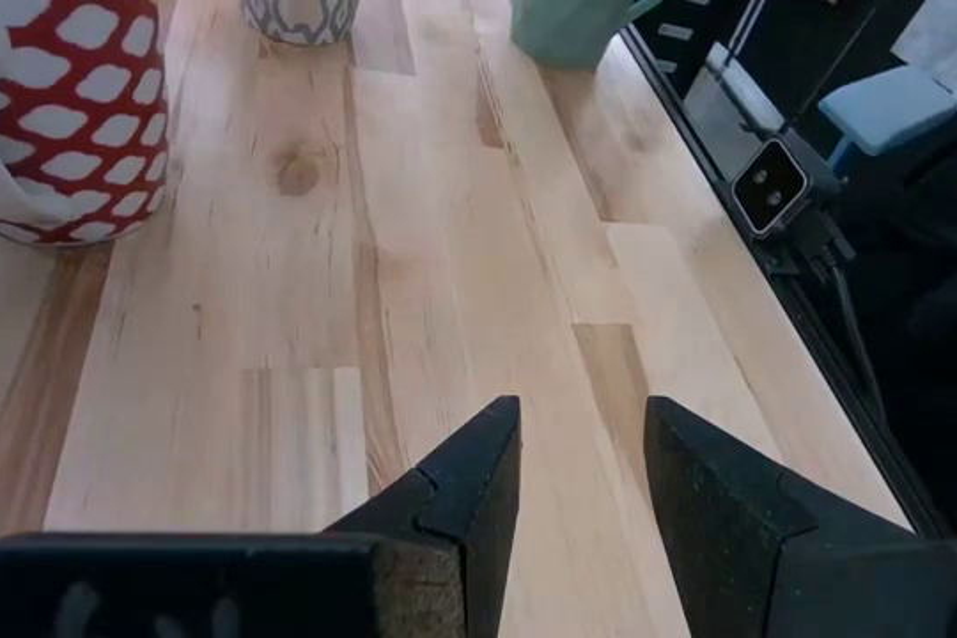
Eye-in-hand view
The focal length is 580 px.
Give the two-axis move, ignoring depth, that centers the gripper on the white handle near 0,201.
left 15.6cm, up 3.4cm
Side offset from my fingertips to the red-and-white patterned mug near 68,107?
left 14.8cm
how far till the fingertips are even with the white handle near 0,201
approximately 5.9cm
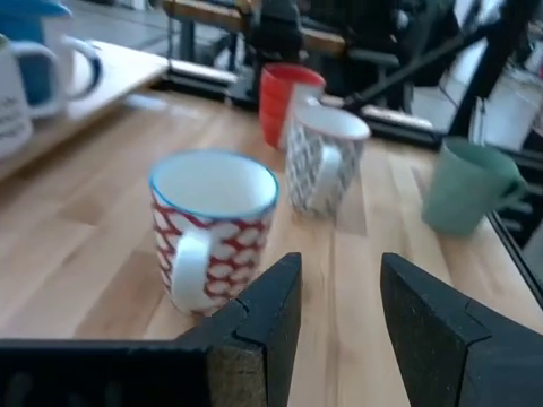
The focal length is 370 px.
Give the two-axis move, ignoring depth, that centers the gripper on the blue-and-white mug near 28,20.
left 26.1cm, up 10.1cm
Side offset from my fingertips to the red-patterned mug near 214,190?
left 8.2cm
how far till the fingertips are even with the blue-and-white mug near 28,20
approximately 25.7cm
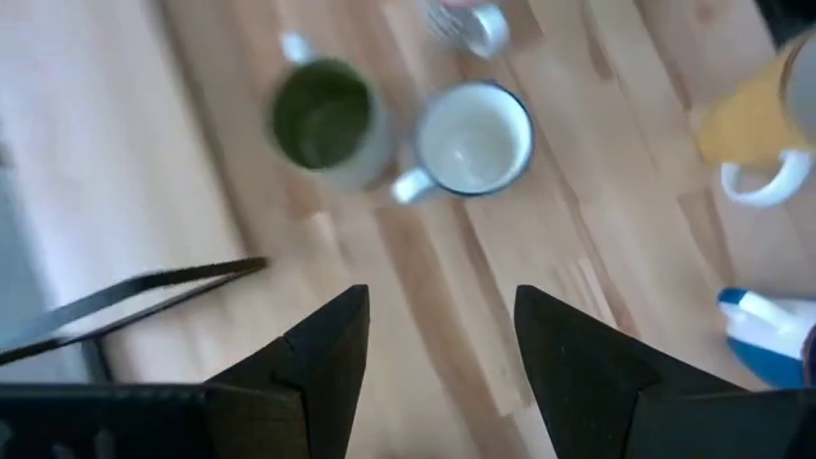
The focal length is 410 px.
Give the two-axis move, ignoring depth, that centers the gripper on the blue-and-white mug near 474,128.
right 3.8cm, up 2.3cm
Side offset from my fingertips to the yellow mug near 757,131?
right 24.3cm
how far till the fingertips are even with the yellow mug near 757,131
approximately 21.0cm
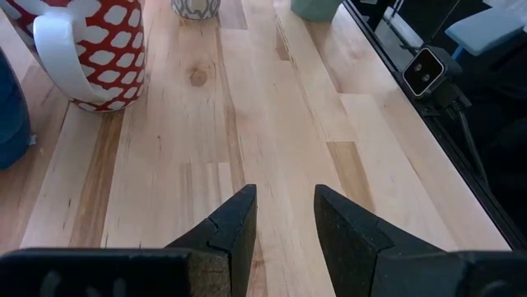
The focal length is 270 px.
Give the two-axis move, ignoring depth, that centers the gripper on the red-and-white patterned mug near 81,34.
left 12.3cm, up 6.7cm
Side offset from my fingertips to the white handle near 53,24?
left 12.4cm
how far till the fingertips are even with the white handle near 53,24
approximately 6.0cm
